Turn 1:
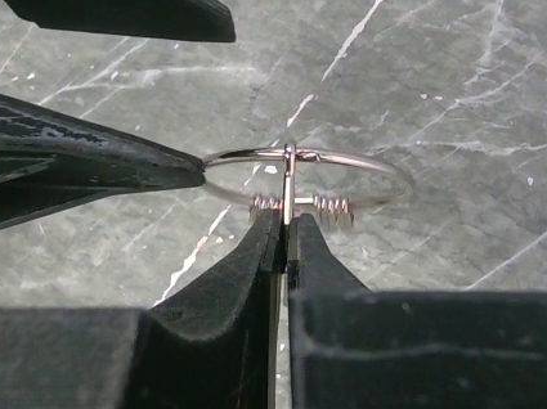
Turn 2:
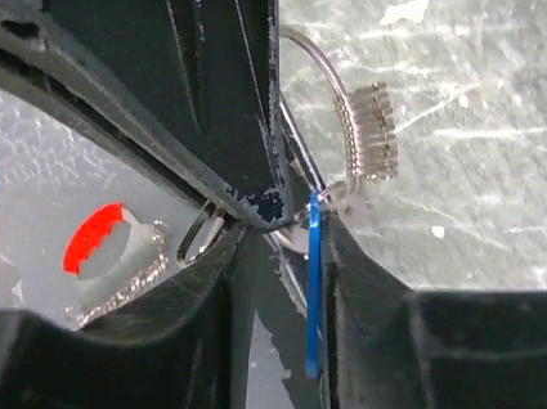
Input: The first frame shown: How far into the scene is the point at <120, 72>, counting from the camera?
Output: Approx. 389 mm
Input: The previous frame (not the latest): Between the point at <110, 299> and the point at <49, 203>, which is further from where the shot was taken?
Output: The point at <110, 299>
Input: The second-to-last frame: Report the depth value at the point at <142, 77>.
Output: Approx. 385 mm
